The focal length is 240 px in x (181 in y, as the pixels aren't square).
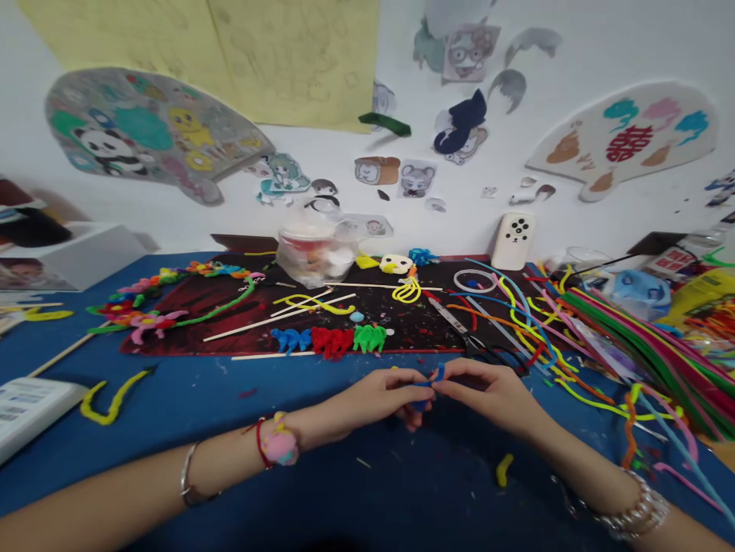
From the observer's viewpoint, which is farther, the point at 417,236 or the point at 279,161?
the point at 417,236

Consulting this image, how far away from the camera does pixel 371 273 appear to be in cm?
51.6

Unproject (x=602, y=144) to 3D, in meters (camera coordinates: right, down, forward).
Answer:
(0.417, -0.307, 0.397)

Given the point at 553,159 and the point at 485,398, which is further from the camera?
the point at 553,159

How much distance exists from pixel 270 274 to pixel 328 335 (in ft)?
0.723

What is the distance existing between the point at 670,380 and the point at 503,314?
0.800ft

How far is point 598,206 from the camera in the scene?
1.627 feet

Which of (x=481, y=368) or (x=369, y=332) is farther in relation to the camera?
(x=369, y=332)

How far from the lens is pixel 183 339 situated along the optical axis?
1.195 ft

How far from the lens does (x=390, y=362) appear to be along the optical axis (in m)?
0.334

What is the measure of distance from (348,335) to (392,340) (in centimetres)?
6.7

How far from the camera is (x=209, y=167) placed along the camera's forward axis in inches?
18.09

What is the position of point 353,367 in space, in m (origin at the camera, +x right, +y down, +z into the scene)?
(-0.018, 0.166, 0.328)

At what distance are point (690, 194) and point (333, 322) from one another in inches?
32.86

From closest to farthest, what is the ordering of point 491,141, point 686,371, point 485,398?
point 485,398
point 686,371
point 491,141

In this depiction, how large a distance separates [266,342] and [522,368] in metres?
0.371

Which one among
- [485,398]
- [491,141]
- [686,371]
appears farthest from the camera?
[491,141]

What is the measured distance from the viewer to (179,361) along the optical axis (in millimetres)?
338

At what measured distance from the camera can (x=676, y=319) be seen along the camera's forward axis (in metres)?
0.452

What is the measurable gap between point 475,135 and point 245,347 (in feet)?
1.863

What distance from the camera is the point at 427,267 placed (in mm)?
545

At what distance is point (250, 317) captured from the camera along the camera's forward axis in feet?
1.311

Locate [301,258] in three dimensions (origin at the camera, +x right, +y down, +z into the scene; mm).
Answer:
(-111, -39, 430)
